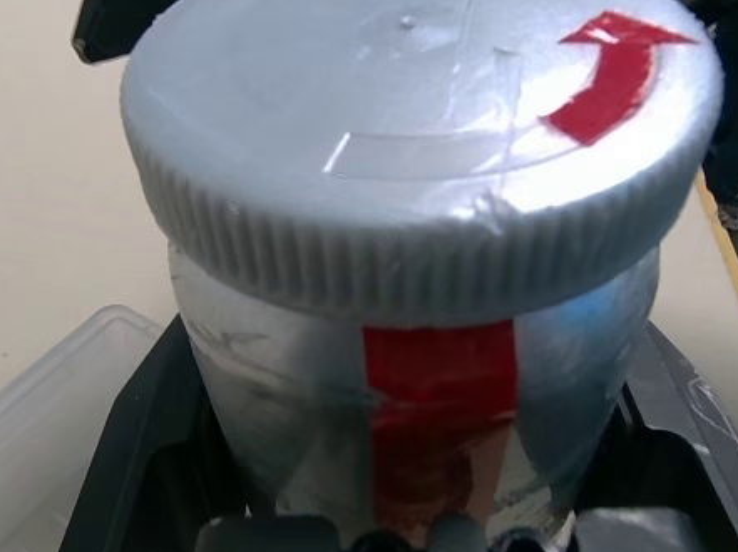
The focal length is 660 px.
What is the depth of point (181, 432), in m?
0.08
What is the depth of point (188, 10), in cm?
7.7
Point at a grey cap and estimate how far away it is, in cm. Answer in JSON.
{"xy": [422, 121], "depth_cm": 6.0}
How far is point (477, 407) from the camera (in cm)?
6.6
